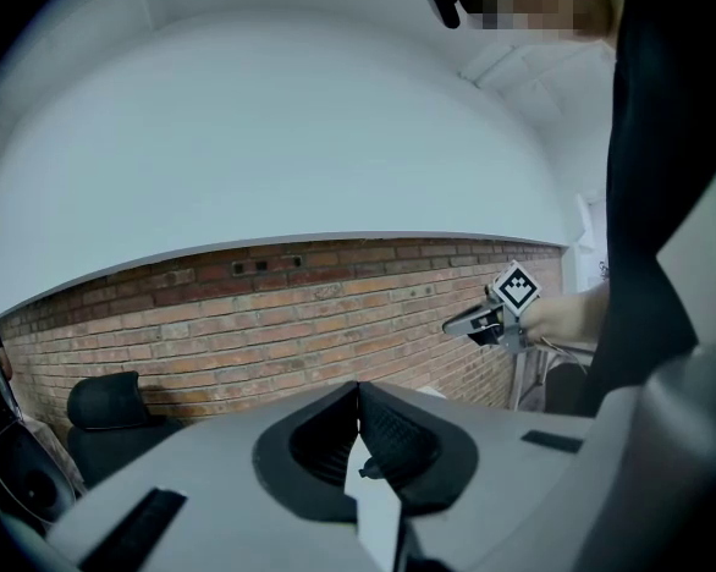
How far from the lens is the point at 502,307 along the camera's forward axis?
0.27 meters

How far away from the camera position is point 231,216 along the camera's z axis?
1.336 ft

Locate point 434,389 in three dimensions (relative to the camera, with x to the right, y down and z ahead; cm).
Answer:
(38.8, 51.5, 81.7)

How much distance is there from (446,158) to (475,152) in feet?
1.03

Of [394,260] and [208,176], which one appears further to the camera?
[394,260]

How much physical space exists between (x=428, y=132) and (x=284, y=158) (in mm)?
643

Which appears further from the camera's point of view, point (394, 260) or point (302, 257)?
point (394, 260)

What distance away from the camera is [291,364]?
23.20 inches

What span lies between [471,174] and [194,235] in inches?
44.20

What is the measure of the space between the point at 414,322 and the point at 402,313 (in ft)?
0.25

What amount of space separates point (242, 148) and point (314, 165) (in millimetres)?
221

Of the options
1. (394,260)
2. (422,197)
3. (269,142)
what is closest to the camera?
(269,142)

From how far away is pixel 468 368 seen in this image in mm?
916

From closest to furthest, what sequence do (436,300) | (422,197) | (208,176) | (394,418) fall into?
(394,418)
(208,176)
(422,197)
(436,300)

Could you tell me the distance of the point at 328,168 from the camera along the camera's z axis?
50.1 cm

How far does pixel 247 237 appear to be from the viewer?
0.42m

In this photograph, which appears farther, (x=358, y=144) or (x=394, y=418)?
(x=358, y=144)

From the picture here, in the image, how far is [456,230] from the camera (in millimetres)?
690

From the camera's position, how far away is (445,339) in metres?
0.84

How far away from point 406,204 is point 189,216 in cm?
65.4

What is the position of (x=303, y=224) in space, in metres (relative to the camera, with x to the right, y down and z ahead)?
(-0.146, -0.169, 0.476)

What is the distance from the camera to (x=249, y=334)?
545 millimetres

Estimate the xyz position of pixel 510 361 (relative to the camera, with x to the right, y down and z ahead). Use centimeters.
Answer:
(115.1, 55.3, 111.1)
